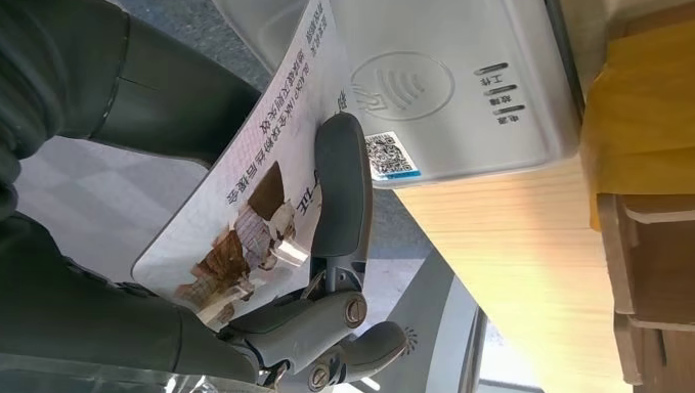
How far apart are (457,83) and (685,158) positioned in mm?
60

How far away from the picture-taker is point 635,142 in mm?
109

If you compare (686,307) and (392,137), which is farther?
(392,137)

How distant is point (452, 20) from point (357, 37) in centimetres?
2.8

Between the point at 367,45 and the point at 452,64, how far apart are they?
0.084 ft

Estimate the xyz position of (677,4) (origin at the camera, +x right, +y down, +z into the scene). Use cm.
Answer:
(9.4, -5.4, 13.2)

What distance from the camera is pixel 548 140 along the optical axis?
0.145m

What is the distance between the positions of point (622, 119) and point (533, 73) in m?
0.026

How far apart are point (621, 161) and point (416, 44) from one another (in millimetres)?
61

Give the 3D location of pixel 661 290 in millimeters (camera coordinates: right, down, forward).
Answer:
(80, 24, 116)

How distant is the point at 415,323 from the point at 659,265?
1.232 m

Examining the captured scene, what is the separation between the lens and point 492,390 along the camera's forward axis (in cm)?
315.8

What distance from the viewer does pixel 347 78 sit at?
0.474ft

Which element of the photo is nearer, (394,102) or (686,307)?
(686,307)

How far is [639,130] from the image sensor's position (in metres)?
0.111

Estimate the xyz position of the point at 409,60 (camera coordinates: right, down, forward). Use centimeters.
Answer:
(1.8, -4.0, 13.5)

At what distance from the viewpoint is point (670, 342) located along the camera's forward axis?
0.166 m

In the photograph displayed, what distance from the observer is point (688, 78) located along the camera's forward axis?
114mm

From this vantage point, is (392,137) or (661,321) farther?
(392,137)

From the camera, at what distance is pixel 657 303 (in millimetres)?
113

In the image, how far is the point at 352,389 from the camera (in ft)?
9.729
